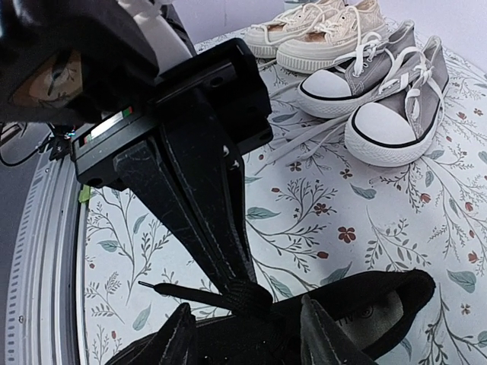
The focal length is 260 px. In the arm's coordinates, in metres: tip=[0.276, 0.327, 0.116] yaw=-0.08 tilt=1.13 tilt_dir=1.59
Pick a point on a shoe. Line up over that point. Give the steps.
Shoe: pixel (335, 37)
Where the gripper would land: (270, 329)
Gap right in the picture ≈ 0.138 m
Gap up in the picture ≈ 0.374 m
Picture right, in the arm's axes = (cos(yaw), sin(yaw)) = (cos(-0.08), sin(-0.08)) = (0.997, -0.080)
Picture up, in the arm's axes = (-sin(yaw), cos(yaw)) = (0.080, 0.997)
Move = gap right × picture right + gap up × picture up = 0.138 × (0.997, -0.080) + 0.374 × (0.080, 0.997) = (0.168, 0.362) m
Goal = tip + move = (0.276, 0.327) + (0.168, 0.362) = (0.444, 0.689) m
Distance to move = √(0.168² + 0.362²) = 0.399 m
Lined up before the move (within 0.02 m)? 0.399 ≥ 0.02, so no
